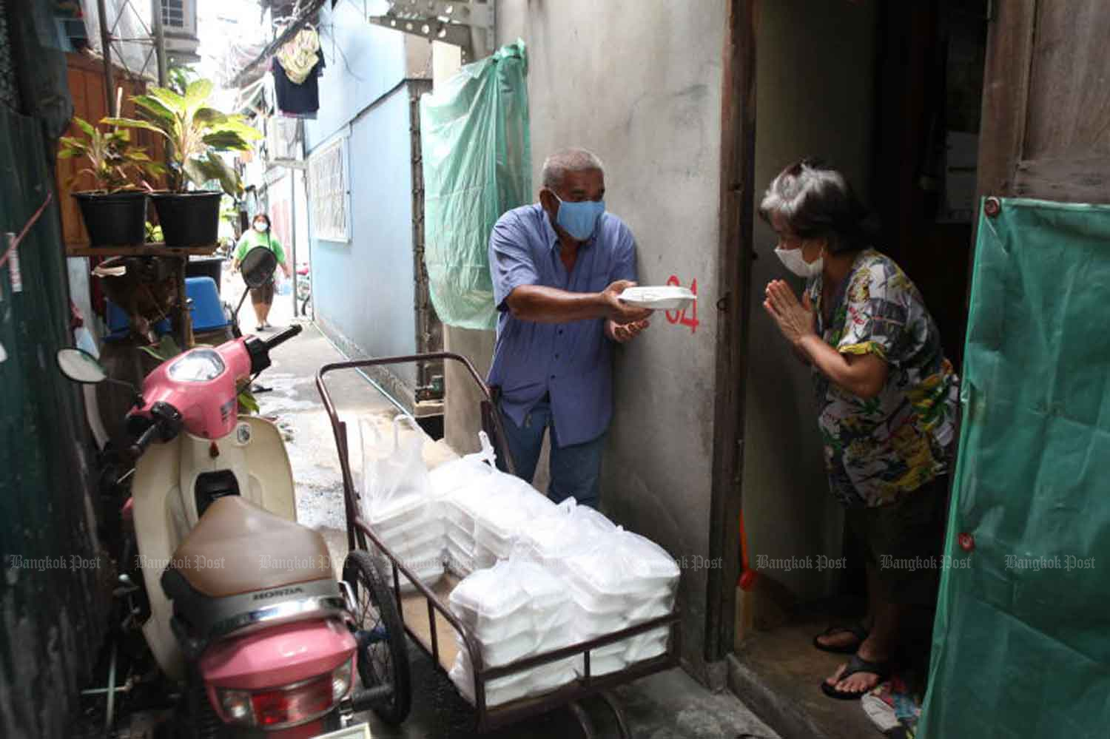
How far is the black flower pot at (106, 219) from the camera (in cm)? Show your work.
Edge pixels: (75, 200), (146, 200)
Real size ≈ 32.3 cm
Size in pixels = 146 - 75 = 71 px
Focal length ≈ 800 px
Distance = focal length × real size / size in pixels = 800 × 32.3 / 71 = 363.9 cm
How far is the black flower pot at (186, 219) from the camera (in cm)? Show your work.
Edge pixels: (150, 200), (221, 200)
Real size ≈ 33.3 cm
Size in pixels = 221 - 150 = 71 px
Distance = focal length × real size / size in pixels = 800 × 33.3 / 71 = 375.2 cm
